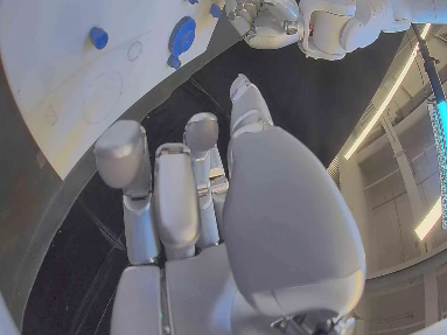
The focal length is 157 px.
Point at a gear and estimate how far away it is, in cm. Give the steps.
Location: (182, 39)
Edges: (168, 64), (192, 17)
Apparent span = sqrt((192 - 168)^2 + (64 - 17)^2) = 53 px
Physical span: about 7.8 cm
Distance = focal length * physical span / apparent span = 157 * 7.8 / 53 = 23.1 cm
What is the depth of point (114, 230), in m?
0.489
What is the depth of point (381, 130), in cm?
208.0
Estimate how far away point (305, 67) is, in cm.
99.1
